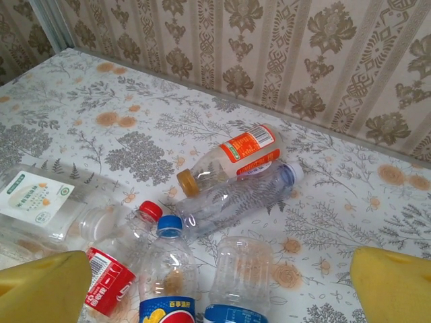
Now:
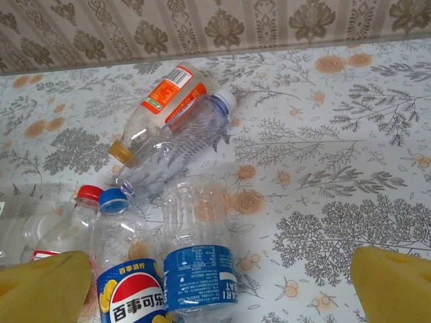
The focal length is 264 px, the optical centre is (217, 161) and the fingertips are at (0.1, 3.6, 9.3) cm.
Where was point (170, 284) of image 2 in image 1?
out of view
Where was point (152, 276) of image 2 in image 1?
[193, 318]
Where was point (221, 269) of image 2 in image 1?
out of view
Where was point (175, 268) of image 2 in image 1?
[221, 321]
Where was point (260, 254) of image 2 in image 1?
out of view
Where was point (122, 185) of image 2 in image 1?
[187, 220]
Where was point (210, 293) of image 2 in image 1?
out of view
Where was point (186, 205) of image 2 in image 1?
[243, 265]
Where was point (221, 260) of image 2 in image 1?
out of view
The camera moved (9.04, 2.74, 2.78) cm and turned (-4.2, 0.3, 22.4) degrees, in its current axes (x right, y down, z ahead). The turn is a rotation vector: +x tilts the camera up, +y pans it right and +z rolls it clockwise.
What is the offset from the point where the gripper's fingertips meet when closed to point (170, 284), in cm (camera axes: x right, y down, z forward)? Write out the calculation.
Same point in image 1: out of view, so can't triangulate
Depth ≈ 21.3 cm
Right of the camera = (x − centre x) × depth ÷ focal length = (170 − 217) × 21.3 ÷ 264 = -3.8 cm
Down from the camera = (y − centre y) × depth ÷ focal length = (284 − 161) × 21.3 ÷ 264 = 9.9 cm
From the fingertips = (right, down, depth) − fingertips = (-3.8, 9.9, 21.3) − (0.1, 3.6, 9.3) = (-3.9, 6.3, 12.0) cm
Between the fingers? no
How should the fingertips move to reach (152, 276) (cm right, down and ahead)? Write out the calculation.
Same point in image 1: (193, 318)
Lens distortion: small
Corrected for the turn = (193, 318) rotated by (4.2, -0.3, -22.4) degrees = (248, 291)
Shift in x = 248 − 152 = 96 px
Pixels from centre = 248 − 217 = 31 px
Depth = (focal length × move right − pixels from centre × move ahead) ÷ shift = (264 × 9.04 − 31 × 2.78) ÷ 96 = (2386.56 − 86.18) ÷ 96 = 2300.38 ÷ 96 = 24.0 cm
Right of the camera ≈ -6.0 cm
Down from the camera ≈ 10.6 cm
From the fingertips = (right, down, depth) − fingertips = (-6.0, 10.6, 24.0) − (0.1, 3.6, 9.3) = (-6.1, 7.0, 14.7) cm
Between the fingers? no
